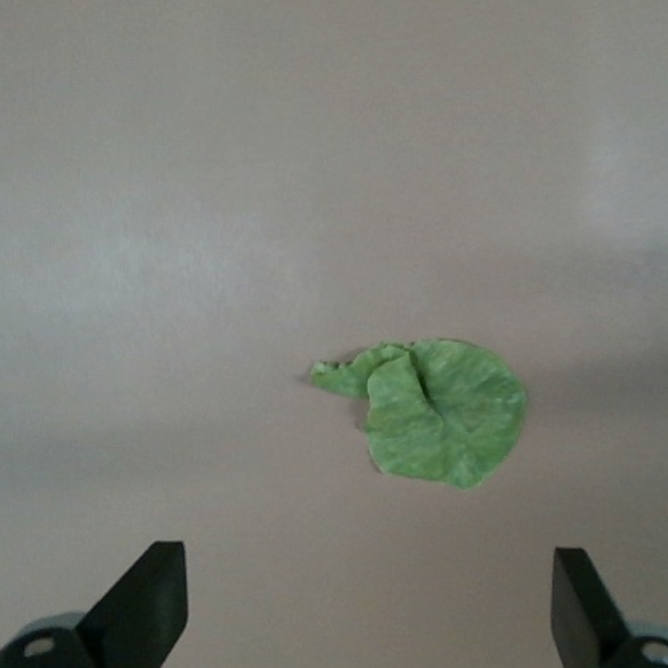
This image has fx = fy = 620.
Horizontally, the lettuce is offset from the gripper to the right.
Moving straight along its axis, the tool tip reaches the level of the lettuce after 0.27 m.
